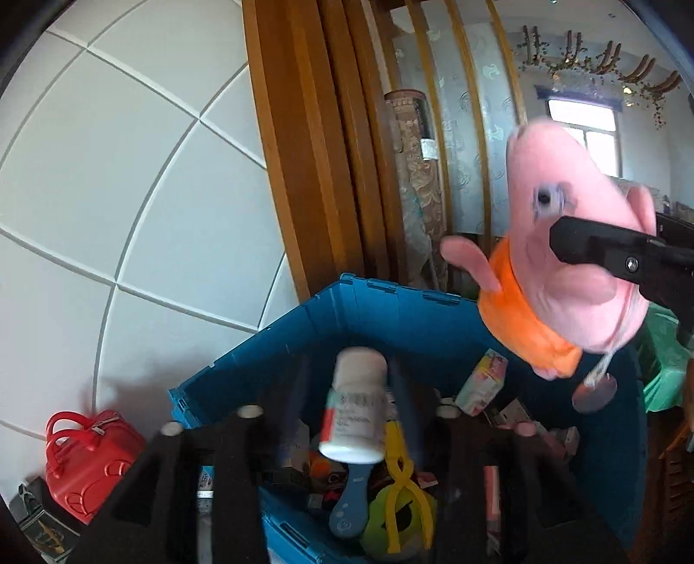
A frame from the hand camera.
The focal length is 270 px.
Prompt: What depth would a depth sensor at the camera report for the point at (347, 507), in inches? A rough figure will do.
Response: 11

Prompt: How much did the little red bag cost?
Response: I can't tell the red bag's price from a photo.

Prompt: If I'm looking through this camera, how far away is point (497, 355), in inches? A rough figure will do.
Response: 13

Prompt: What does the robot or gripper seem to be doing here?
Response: It seems to be moving items into or out of an open container.

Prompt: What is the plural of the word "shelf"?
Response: Shelves

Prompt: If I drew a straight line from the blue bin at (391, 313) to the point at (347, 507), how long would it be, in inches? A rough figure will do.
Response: 14

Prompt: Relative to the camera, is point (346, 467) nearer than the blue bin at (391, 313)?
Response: Yes

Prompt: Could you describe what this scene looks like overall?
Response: A large blue open container full of mixed items stands indoors, near a white wall with a diamond-shaped pattern and some brown vertical slats. A white bottle is in front of the gripper, and a pink plush toy in orange is at the right beside a black mechanical part. A small red bag sits at the left, and a window lets in light in the background.

